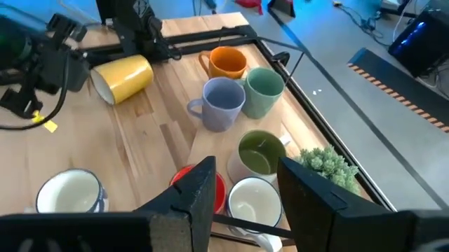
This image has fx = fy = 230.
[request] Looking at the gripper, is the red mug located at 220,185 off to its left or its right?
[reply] Left
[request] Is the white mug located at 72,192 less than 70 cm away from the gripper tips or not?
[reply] Yes
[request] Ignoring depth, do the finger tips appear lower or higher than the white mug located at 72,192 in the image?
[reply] Higher
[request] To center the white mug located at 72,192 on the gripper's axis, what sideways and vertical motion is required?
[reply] Left 26.4 cm, then down 17.4 cm
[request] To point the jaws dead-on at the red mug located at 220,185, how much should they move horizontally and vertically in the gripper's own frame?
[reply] Left 2.3 cm, then down 15.5 cm
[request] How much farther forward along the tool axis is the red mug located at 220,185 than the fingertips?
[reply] 20.1 cm
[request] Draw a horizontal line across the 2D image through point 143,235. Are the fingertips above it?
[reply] Yes
